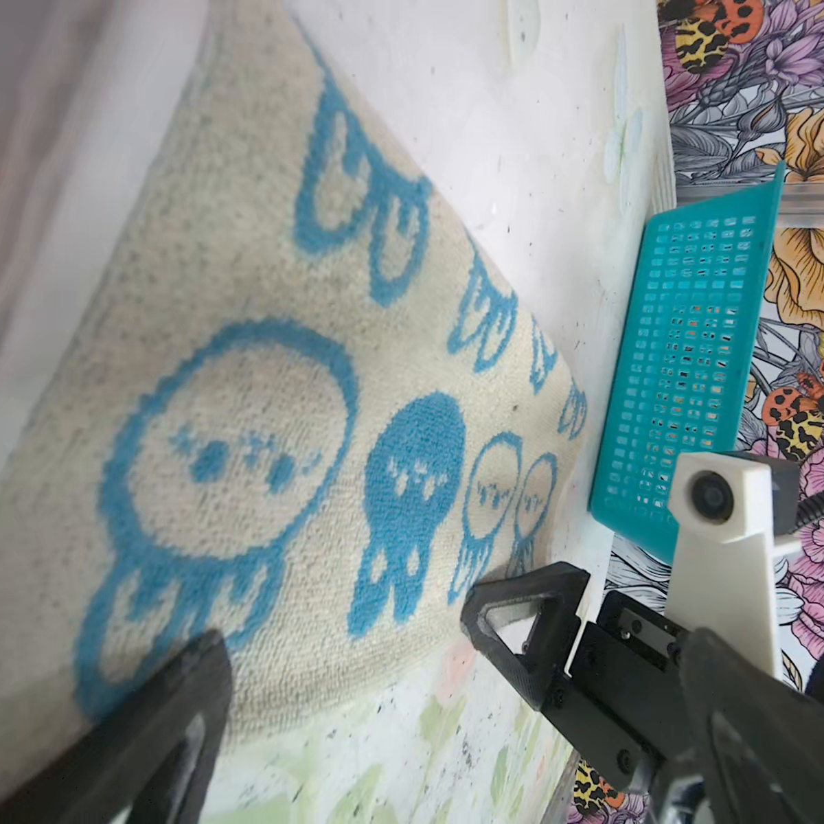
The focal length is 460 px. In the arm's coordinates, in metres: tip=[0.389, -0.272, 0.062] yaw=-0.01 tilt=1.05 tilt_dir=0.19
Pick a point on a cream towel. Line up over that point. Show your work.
Cream towel: pixel (258, 299)
Where the gripper would land: (315, 596)
Gap right in the image ≈ -0.010 m
Gap up in the image ≈ 0.067 m
Image right, in the arm's axes = (cos(yaw), sin(yaw)) = (cos(-0.01), sin(-0.01)) = (1.000, -0.010)
Image up, in the arm's axes = (-sin(yaw), cos(yaw)) = (0.010, 1.000)
Move = gap right × image right + gap up × image up = -0.010 × (1.000, -0.010) + 0.067 × (0.010, 1.000) = (-0.009, 0.067) m
New position = tip + move = (0.389, -0.272) + (-0.009, 0.067) = (0.380, -0.205) m
Length of the move = √((-0.009)² + 0.067²) = 0.068 m
Lined up before the move (within 0.02 m)? 0.068 ≥ 0.02, so no
